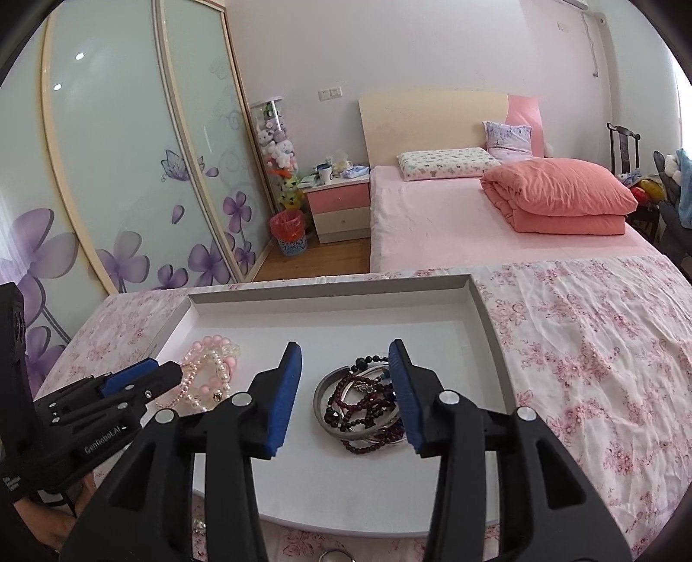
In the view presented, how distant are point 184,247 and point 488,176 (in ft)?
5.304

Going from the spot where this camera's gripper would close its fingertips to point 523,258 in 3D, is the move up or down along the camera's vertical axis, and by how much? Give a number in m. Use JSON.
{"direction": "up", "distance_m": 0.112}

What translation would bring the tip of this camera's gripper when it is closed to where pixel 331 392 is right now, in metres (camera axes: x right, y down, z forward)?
(-0.012, 0.051, 0.068)

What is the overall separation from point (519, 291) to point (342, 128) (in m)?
1.998

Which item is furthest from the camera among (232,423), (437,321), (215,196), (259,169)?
(259,169)

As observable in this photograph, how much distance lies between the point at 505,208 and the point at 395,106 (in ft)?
3.927

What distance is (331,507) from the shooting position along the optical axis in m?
0.123

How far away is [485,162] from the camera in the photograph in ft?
4.549

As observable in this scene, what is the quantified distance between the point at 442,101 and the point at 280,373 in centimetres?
213.6

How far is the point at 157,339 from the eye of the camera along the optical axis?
241 mm

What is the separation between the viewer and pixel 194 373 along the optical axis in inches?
8.73

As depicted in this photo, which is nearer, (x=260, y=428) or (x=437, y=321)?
(x=260, y=428)

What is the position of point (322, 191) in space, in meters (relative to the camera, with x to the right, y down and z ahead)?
(-0.158, -0.628, 1.801)

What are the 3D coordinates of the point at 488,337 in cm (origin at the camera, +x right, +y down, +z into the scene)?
(11.1, 4.4, 18.3)

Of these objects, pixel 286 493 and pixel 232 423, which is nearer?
pixel 232 423

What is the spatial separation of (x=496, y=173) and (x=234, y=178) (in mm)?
1618

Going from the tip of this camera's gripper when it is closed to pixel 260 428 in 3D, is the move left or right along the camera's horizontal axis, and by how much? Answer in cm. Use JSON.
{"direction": "left", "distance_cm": 2.5}

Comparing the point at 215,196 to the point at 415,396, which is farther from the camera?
the point at 215,196

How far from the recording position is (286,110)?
1.769 meters

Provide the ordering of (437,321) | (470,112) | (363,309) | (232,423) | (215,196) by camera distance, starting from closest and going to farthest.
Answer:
(232,423), (437,321), (363,309), (215,196), (470,112)

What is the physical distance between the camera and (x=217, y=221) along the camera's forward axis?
144.6 centimetres

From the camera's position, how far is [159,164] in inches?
39.30

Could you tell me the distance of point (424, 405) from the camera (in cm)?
7.3

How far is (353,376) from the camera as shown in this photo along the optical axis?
0.199m

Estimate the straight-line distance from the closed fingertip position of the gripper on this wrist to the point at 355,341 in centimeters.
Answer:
11.0

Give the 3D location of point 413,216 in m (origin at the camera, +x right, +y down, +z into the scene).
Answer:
(0.304, -0.285, 1.143)

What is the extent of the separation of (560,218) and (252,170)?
2.051 m
